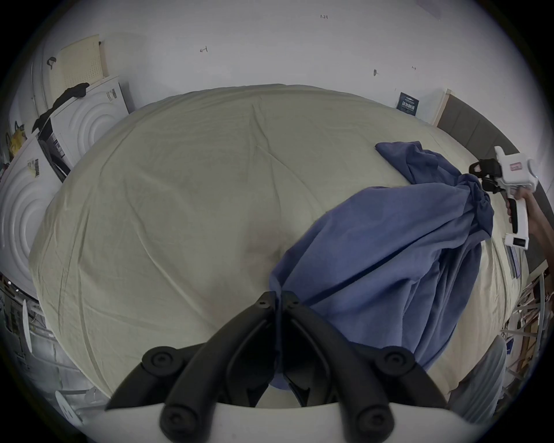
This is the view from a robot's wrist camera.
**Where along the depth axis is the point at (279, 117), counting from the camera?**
0.330 metres.

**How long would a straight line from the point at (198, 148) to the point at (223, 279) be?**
0.236 metres.

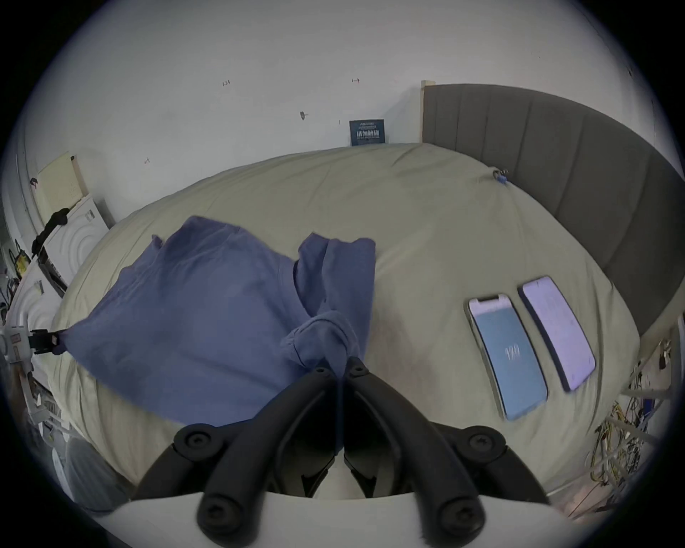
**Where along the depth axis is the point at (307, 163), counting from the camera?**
0.623 metres.

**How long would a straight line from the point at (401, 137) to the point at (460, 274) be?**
1.002 metres.

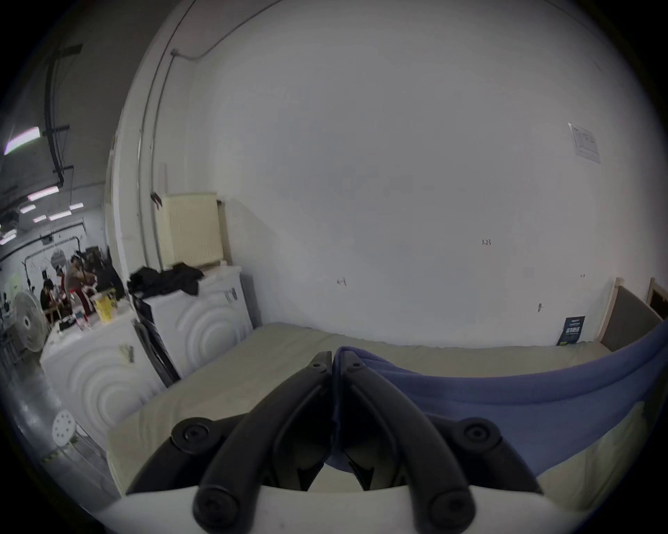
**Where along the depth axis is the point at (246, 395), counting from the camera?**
0.550 metres.

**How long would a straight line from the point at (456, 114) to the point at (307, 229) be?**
0.852 metres.

